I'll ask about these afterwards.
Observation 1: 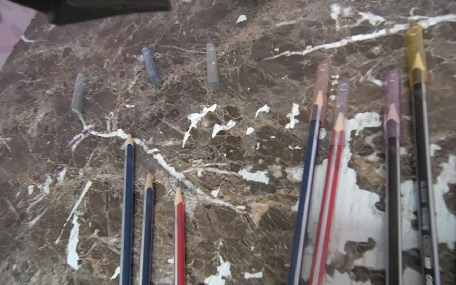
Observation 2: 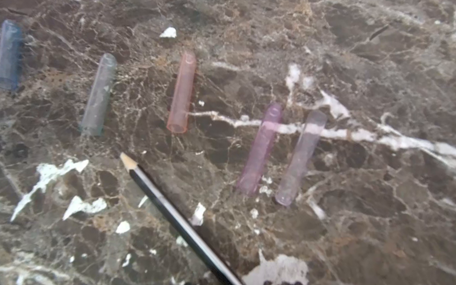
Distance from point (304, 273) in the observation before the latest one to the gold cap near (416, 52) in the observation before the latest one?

approx. 15.4 centimeters

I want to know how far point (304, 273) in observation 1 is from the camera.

approx. 12.9 centimeters

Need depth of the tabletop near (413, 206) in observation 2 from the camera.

approx. 10.4 centimeters

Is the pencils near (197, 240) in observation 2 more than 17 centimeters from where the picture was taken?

no

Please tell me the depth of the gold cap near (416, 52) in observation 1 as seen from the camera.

approx. 15.5 centimeters

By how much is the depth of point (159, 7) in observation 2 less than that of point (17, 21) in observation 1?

28.0 centimeters

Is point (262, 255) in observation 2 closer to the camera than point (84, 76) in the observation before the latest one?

yes

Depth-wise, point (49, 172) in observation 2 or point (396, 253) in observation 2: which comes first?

point (396, 253) in observation 2

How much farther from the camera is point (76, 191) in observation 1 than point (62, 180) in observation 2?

9.3 centimeters

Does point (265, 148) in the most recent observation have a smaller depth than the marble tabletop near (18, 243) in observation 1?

yes

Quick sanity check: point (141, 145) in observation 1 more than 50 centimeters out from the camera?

no

